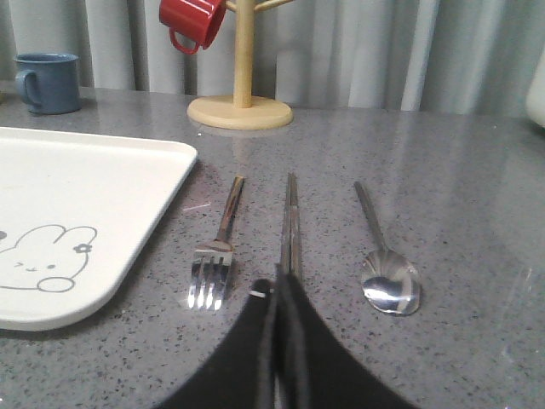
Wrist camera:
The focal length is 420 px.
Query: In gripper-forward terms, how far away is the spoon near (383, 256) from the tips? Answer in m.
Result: It's 0.160 meters.
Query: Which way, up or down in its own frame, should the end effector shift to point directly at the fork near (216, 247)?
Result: You'd move down.
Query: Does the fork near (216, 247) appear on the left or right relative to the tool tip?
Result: Left.
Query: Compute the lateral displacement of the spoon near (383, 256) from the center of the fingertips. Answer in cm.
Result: Probably 7.5 centimeters to the right.
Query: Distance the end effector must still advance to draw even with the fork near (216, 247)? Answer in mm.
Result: Roughly 144 millimeters.
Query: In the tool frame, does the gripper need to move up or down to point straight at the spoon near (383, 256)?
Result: It's down.
